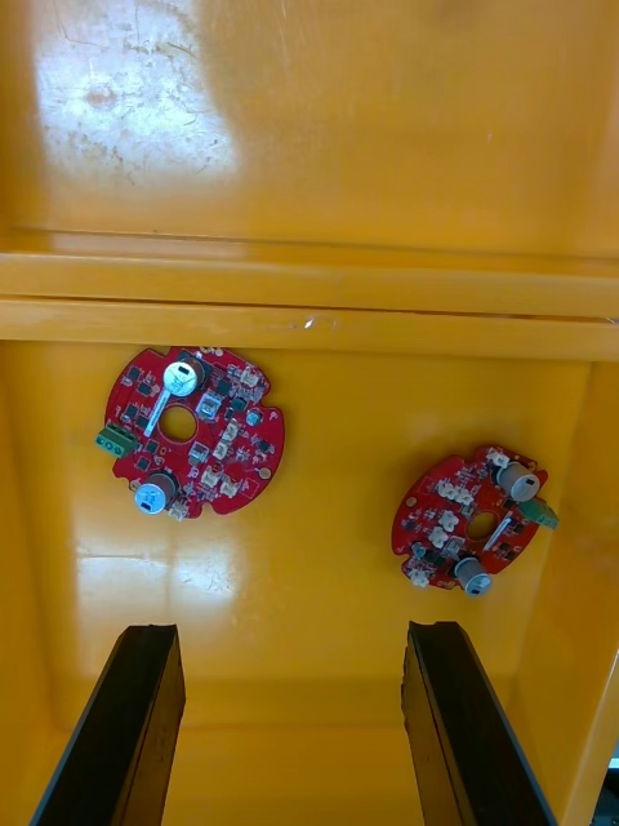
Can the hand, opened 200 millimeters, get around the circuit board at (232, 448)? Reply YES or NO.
YES.
